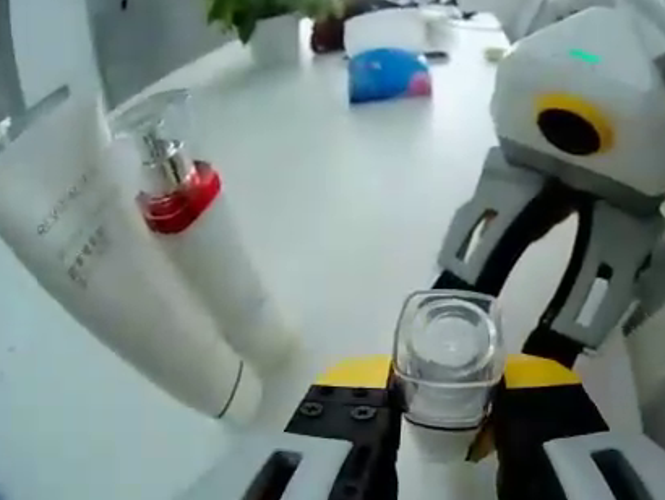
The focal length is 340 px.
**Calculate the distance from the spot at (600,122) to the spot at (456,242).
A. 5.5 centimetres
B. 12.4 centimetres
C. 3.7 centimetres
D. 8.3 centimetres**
D

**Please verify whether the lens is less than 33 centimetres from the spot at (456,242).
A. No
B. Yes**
B

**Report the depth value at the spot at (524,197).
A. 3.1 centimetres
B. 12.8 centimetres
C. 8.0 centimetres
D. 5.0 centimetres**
B

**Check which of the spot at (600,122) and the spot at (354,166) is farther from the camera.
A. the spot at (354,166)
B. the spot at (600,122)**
A

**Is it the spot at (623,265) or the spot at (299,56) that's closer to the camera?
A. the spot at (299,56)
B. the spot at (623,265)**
B

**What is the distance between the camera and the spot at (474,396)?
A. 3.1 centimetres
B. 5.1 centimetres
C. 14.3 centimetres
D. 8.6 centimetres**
D

